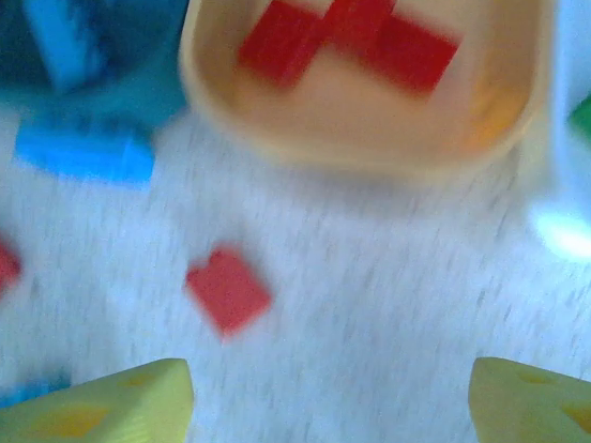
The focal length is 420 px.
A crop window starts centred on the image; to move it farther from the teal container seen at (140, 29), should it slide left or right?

right

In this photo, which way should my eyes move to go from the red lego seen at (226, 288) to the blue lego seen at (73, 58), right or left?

left

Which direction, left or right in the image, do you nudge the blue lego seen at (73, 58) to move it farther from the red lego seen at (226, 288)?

left

